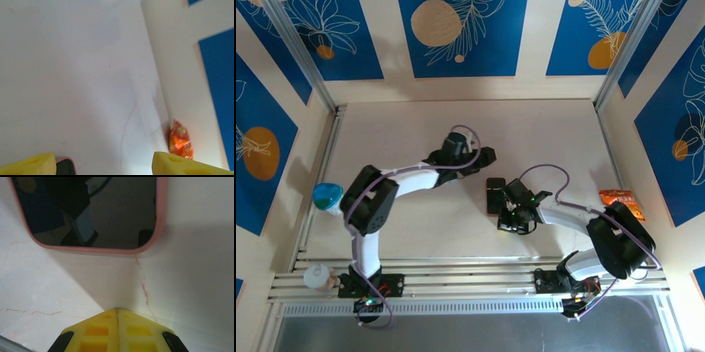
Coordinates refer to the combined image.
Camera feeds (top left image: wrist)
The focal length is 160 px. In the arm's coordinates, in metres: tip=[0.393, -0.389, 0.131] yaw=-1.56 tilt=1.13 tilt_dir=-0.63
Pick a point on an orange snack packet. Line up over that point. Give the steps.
Orange snack packet: pixel (180, 140)
Where the gripper would land: (14, 161)
Offset right in the picture ≈ 0.423 m
Offset up in the picture ≈ 0.050 m
Picture right, in the arm's axes = (cos(yaw), sin(yaw)) = (cos(-1.56), sin(-1.56)) = (0.011, -1.000)
Picture up, in the arm's axes = (-sin(yaw), cos(yaw)) = (1.000, 0.011)
Move = offset right × picture right + offset up × picture up = 0.423 × (0.011, -1.000) + 0.050 × (1.000, 0.011) = (0.055, -0.422) m
New position = tip + move = (0.393, -0.389) + (0.055, -0.422) = (0.448, -0.811) m
Length of the move = √(0.055² + (-0.422)²) = 0.426 m
Lined up already (within 0.02 m)? 0.426 ≥ 0.02, so no
